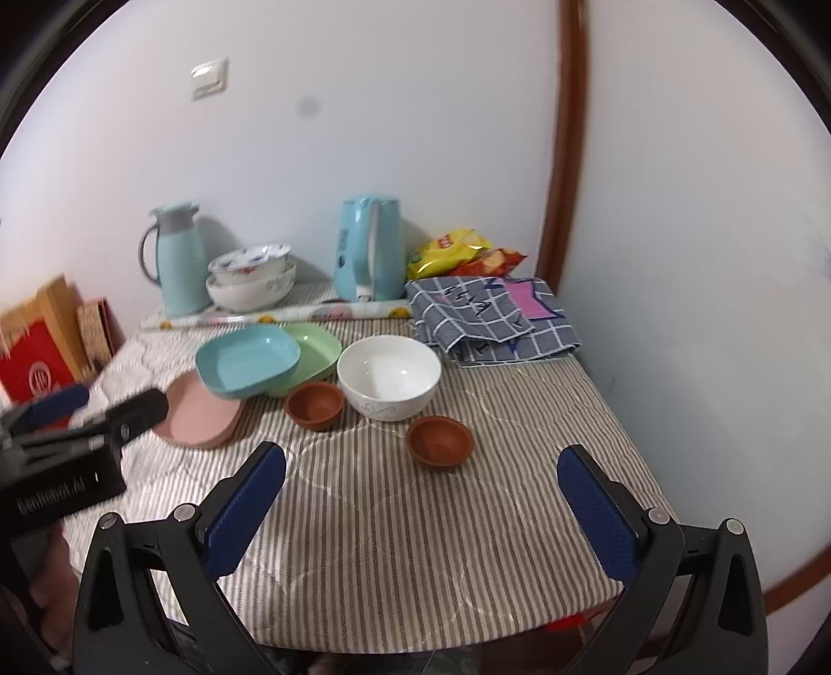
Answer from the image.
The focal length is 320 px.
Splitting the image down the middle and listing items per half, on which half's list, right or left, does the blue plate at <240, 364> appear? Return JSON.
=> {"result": "left"}
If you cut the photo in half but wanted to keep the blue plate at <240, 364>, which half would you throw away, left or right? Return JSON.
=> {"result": "right"}
